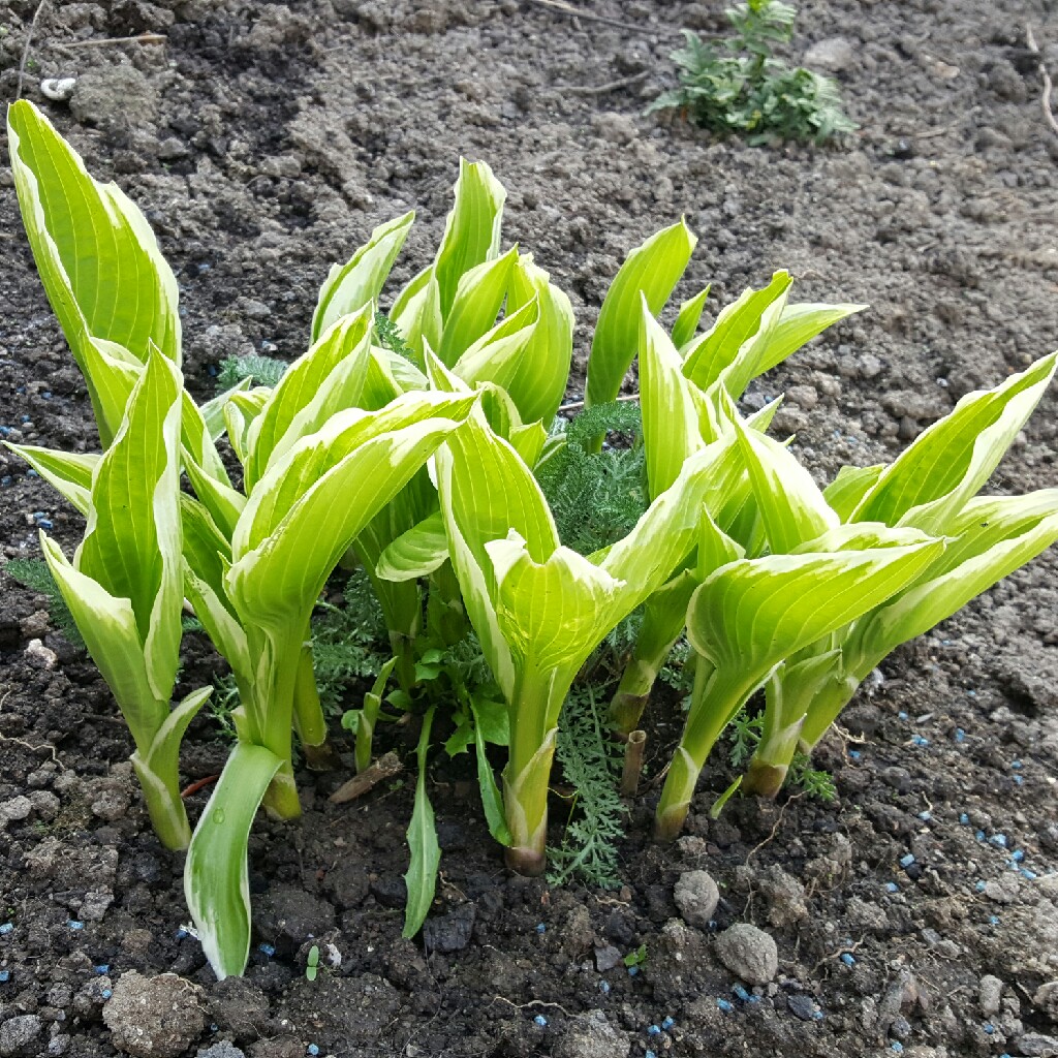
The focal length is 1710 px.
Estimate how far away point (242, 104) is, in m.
1.214
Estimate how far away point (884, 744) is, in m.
0.896
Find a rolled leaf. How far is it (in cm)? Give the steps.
Location: (90, 252)
Opposite edges: (17, 102), (144, 360)
Apparent span = √((144 - 17)² + (360 - 102)²) = 288 px
Actual span ≈ 12.7 cm
Distance from the camera = focal length · actual span / apparent span = 1710 · 12.7 / 288 = 75.4 cm
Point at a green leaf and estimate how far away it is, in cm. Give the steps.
Location: (144, 521)
Opposite edges: (153, 352), (157, 695)
Apparent span = √((157 - 153)² + (695 - 352)²) = 343 px
Actual span ≈ 13.6 cm
Distance from the camera = focal length · actual span / apparent span = 1710 · 13.6 / 343 = 67.8 cm
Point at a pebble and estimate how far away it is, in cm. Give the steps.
Location: (748, 954)
Opposite edges: (722, 932), (774, 975)
Apparent span = √((774 - 722)² + (975 - 932)²) = 67 px
Actual span ≈ 3.0 cm
Distance from the camera = focal length · actual span / apparent span = 1710 · 3.0 / 67 = 76.6 cm
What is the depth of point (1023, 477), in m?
1.114
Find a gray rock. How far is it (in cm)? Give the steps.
Location: (113, 96)
Opposite edges: (70, 97), (156, 95)
Apparent span = √((156 - 70)² + (97 - 95)²) = 86 px
Actual span ≈ 5.9 cm
Distance from the camera = focal length · actual span / apparent span = 1710 · 5.9 / 86 = 117.3 cm
